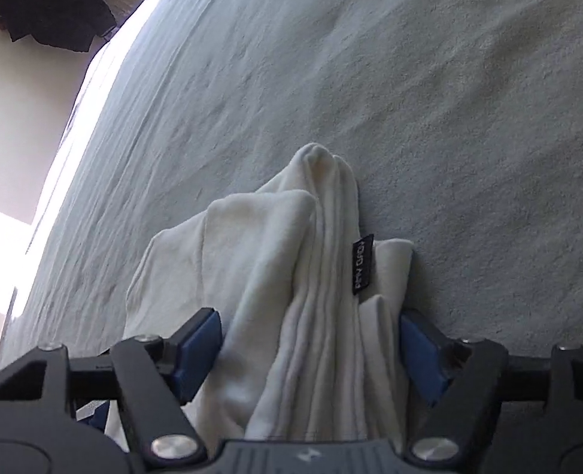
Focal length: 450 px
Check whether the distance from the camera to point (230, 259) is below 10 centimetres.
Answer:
no
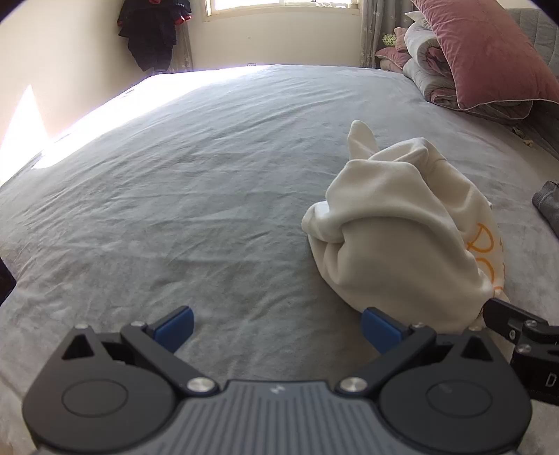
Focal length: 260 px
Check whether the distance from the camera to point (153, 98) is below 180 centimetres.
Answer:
yes
